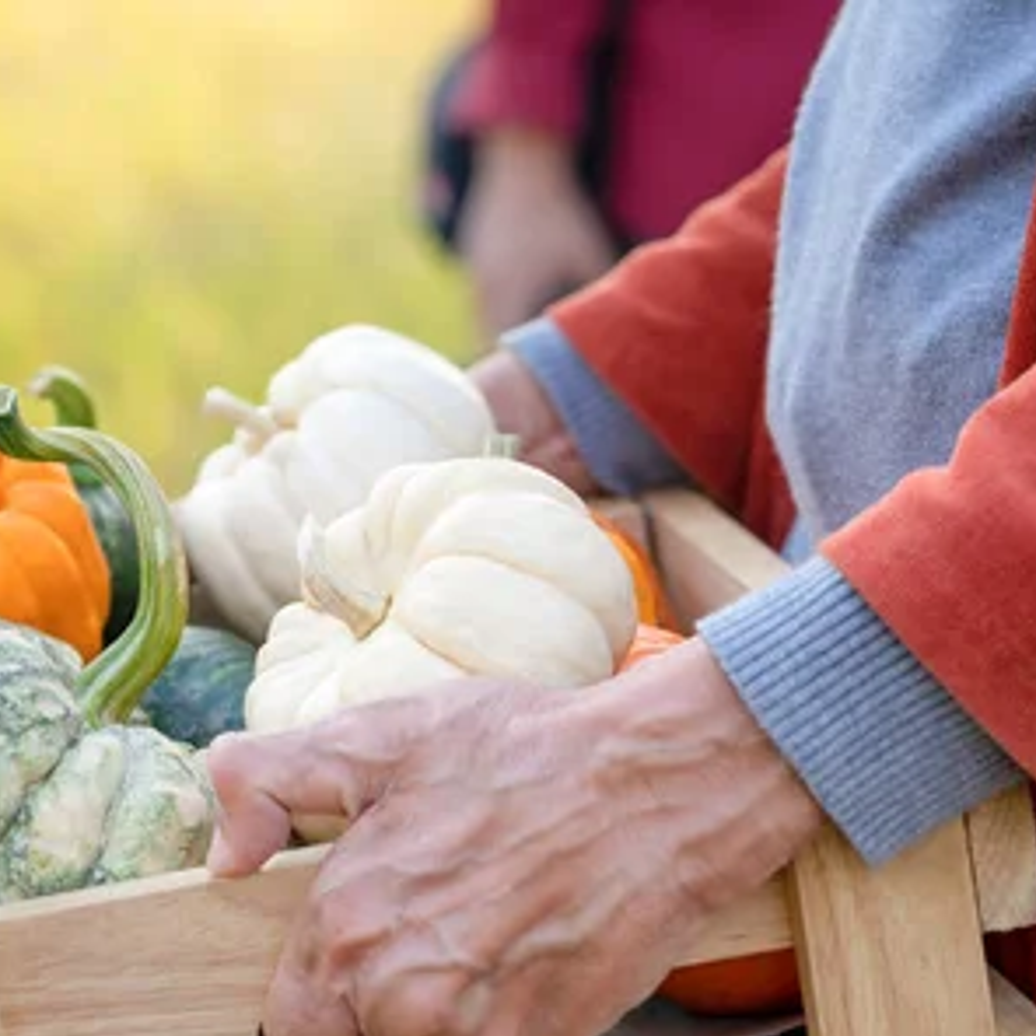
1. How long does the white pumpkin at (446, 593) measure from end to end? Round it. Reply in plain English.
Estimated 10 cm.
